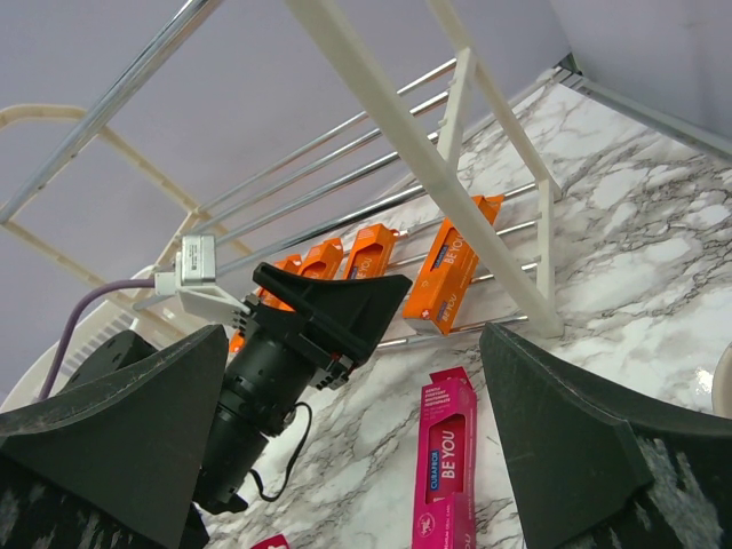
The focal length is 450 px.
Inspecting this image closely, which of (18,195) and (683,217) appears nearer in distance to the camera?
(683,217)

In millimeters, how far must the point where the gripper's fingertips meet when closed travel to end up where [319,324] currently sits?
159

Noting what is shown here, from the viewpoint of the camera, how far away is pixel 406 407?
0.441 meters

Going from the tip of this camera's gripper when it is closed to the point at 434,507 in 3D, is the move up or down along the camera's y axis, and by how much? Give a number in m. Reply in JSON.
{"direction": "down", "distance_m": 0.148}

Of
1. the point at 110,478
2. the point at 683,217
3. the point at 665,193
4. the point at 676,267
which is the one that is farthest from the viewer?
the point at 665,193

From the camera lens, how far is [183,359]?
0.386 ft

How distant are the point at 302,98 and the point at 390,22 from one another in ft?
0.531

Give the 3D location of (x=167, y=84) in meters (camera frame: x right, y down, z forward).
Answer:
(-0.280, -0.268, 0.619)

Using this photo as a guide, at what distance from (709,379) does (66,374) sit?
978 millimetres

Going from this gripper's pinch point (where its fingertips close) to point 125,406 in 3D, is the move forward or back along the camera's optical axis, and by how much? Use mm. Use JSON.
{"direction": "back", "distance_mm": 59}

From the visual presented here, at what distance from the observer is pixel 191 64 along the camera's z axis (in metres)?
0.609

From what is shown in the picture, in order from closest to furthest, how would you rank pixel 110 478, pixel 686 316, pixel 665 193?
pixel 110 478 → pixel 686 316 → pixel 665 193

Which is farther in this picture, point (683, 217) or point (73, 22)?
point (73, 22)

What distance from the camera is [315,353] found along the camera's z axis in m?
0.302

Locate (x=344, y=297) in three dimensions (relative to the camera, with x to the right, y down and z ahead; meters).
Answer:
(-0.018, 0.015, 0.328)

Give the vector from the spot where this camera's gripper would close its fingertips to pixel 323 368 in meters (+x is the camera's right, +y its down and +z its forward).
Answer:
(-0.025, 0.043, 0.158)

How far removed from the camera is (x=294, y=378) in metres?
0.305

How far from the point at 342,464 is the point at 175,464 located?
36.4cm

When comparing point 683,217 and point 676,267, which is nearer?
point 676,267

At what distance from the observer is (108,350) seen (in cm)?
26.1

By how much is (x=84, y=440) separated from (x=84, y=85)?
68.8 cm

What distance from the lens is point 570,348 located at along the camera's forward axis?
374 mm

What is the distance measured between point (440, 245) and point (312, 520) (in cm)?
29.7

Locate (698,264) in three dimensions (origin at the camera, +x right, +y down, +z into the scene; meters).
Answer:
(0.260, -0.010, 0.350)

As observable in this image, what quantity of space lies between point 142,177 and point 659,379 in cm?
71.5

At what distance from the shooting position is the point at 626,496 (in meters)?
0.064

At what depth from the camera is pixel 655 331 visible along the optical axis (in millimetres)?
339
